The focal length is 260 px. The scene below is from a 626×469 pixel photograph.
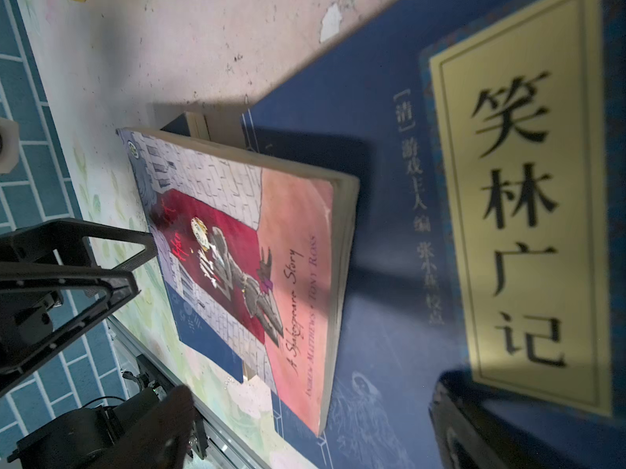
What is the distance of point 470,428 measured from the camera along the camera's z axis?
0.235 feet

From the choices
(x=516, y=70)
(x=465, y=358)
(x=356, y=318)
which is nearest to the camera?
(x=516, y=70)

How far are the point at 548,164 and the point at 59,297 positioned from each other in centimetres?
22.4

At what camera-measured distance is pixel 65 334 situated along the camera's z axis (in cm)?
14.9

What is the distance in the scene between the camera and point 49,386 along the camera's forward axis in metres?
0.494

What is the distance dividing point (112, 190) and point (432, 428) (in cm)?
39.6

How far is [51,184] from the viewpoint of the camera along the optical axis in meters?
0.479

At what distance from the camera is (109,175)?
321 mm

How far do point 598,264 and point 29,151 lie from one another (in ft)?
2.295

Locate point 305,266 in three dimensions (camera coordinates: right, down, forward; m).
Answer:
(-0.003, 0.012, 0.108)

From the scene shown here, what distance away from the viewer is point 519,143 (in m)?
0.066

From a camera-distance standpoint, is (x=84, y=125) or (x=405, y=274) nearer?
(x=405, y=274)

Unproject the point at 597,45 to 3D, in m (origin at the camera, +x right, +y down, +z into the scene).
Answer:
(0.057, -0.035, 0.056)

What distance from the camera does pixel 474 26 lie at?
67 millimetres

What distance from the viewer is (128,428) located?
0.315 m

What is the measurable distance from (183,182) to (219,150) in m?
0.041

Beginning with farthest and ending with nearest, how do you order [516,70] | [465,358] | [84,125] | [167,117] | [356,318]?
1. [84,125]
2. [167,117]
3. [356,318]
4. [465,358]
5. [516,70]

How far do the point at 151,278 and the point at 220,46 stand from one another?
0.266m

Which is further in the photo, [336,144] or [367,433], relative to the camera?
[367,433]

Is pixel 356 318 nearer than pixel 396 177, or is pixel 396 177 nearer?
pixel 396 177

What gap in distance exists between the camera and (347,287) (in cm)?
11.0

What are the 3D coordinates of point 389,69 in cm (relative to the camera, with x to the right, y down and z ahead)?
(2.3, -4.5, 8.0)

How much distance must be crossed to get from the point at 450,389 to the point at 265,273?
85mm
